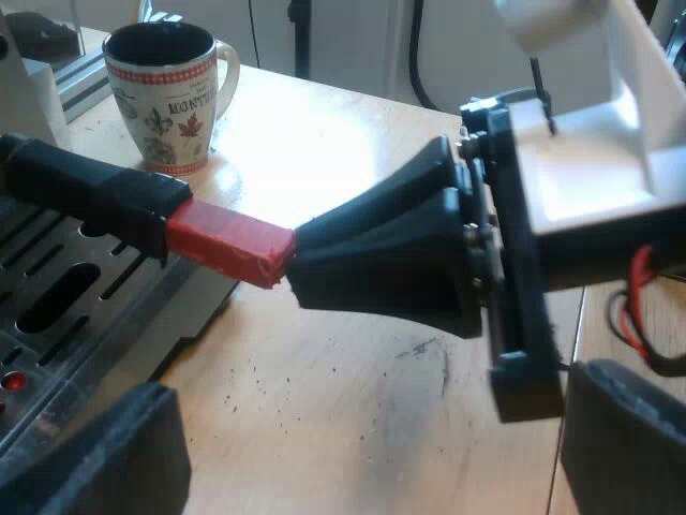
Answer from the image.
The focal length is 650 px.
[request] Tell me if the spot at (600, 211) is farther away than the spot at (352, 106). Write 1 for yes and 0 for no.
[reply] 0
[request] The spot at (406, 431) — depth? In m, please. Digits only.
[reply] 0.362
[request] What's the camera's distance to the spot at (150, 328)? In m, please. Digits only.
[reply] 0.346
[request] Estimate the distance between the camera and the spot at (339, 239). In m, please. Digits only.
[reply] 0.247
[request] How far off is the spot at (158, 465) from whoever took this picture? In m, please. Digits only.
[reply] 0.105
[request] Find the distance between the spot at (453, 497) and the camera. In m, please. Digits only.
[reply] 0.334
